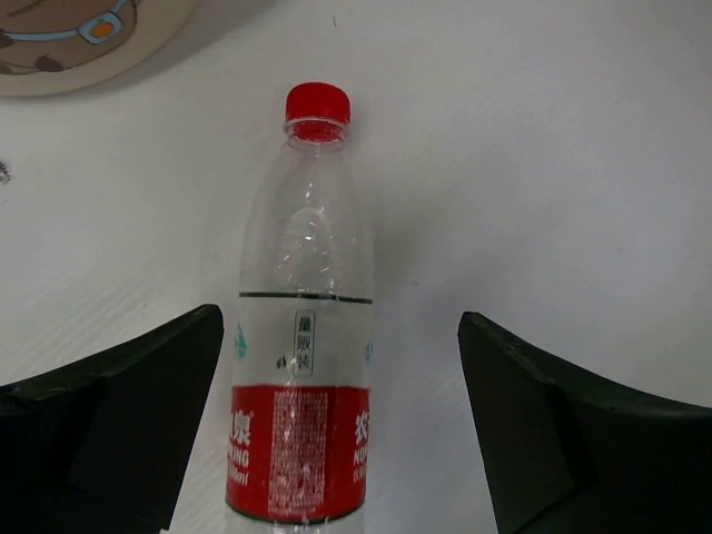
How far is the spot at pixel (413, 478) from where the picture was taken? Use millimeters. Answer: The camera sees the spot at pixel (413, 478) at a depth of 240 mm.
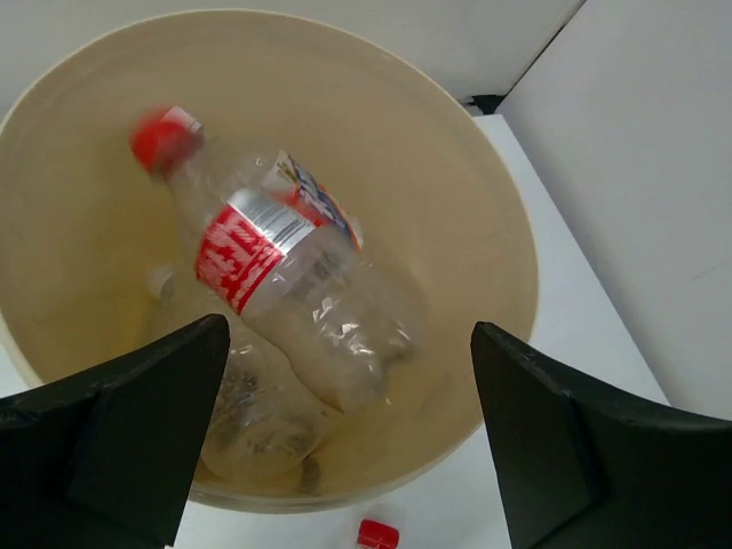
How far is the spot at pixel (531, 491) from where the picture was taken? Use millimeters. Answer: The camera sees the spot at pixel (531, 491) at a depth of 96 mm.
